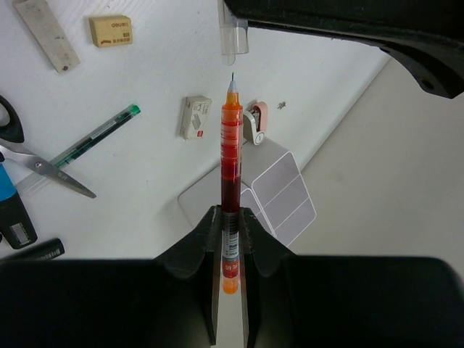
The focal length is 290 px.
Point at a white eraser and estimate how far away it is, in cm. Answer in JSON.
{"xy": [197, 106], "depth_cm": 35.1}
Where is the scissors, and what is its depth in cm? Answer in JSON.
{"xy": [13, 150], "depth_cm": 24.2}
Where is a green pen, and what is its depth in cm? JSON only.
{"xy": [34, 181], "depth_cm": 27.7}
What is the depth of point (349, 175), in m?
0.667
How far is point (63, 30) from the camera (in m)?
0.228
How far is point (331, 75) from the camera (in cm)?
56.5
